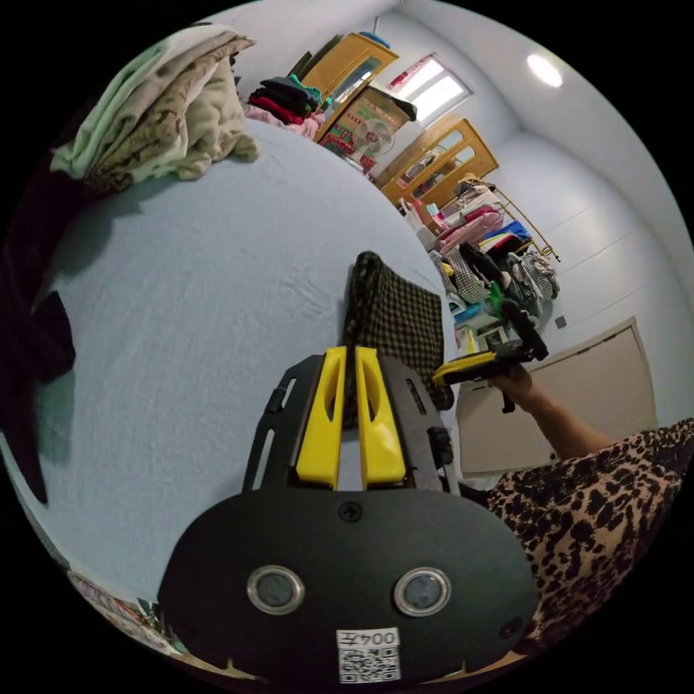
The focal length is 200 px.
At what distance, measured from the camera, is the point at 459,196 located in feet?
7.428

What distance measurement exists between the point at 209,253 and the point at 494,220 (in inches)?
117.12

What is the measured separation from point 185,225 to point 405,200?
145.26 inches

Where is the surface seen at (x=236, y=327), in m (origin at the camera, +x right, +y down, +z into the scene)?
(-0.152, -0.036, 0.251)

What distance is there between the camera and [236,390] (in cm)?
22.6

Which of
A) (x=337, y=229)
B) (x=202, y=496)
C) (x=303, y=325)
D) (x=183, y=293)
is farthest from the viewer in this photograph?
(x=337, y=229)

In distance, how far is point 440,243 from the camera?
234.3 cm

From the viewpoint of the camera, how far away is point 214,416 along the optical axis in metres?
0.200

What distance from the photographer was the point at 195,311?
221 mm

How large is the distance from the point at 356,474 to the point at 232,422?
195 millimetres

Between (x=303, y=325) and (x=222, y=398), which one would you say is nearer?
(x=222, y=398)

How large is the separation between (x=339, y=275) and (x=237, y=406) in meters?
0.322

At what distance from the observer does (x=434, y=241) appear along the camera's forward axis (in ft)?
7.941

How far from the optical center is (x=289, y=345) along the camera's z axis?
29.1 cm

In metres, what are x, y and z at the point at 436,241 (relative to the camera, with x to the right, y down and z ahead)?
(1.199, -1.543, 2.418)

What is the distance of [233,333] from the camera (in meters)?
0.245

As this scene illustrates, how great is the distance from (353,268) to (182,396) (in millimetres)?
415

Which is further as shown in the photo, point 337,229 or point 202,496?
point 337,229

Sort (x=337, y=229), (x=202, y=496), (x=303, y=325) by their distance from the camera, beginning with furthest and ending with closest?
(x=337, y=229)
(x=303, y=325)
(x=202, y=496)

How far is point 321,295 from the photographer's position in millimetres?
364

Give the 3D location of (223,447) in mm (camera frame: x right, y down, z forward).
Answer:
(-143, 106, 194)

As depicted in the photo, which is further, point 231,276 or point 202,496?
point 231,276

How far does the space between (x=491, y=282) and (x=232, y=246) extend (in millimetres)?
2100
